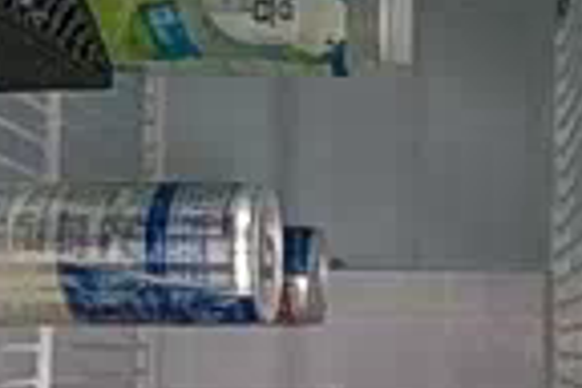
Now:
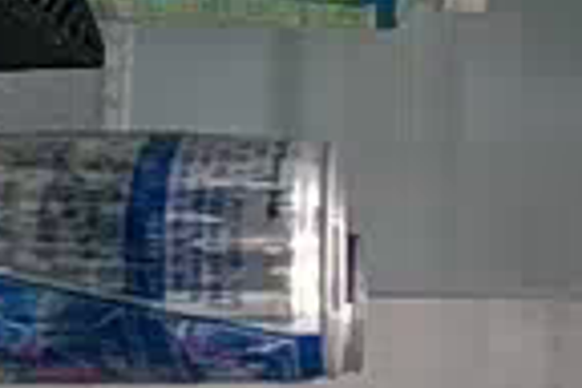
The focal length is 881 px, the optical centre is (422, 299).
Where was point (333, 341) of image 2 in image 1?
[265, 300]
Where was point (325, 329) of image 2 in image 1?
[257, 293]
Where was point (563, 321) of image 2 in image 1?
[499, 288]
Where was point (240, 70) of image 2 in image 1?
[249, 94]
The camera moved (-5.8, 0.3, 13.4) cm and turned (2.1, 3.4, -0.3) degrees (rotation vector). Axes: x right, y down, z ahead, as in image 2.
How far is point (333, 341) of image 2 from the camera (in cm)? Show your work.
In image 1: (265, 300)
Lens distortion: small
With the camera's turn undone = (265, 300) rotated by (-2.1, -3.4, 0.3) degrees = (210, 332)
Parallax in x = 210 - 333 = -123 px
Pixels from centre = 210 - 422 = -212 px
Depth = (focal length * move right - pixels from centre * move ahead) / parallax = (881 * (-5.8) - (-212) * 13.4) / (-123) = (-5109.8 - (-2840.8)) / (-123) = -2269 / (-123) = 18.4 cm
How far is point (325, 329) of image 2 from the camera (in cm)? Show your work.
In image 1: (257, 293)
Lens distortion: small
With the camera's turn undone = (257, 293) rotated by (-2.1, -3.4, 0.3) degrees = (202, 324)
Parallax in x = 202 - 325 = -123 px
Pixels from centre = 202 - 422 = -220 px
Depth = (focal length * move right - pixels from centre * move ahead) / parallax = (881 * (-5.8) - (-220) * 13.4) / (-123) = (-5109.8 - (-2948)) / (-123) = -2161.8 / (-123) = 17.6 cm
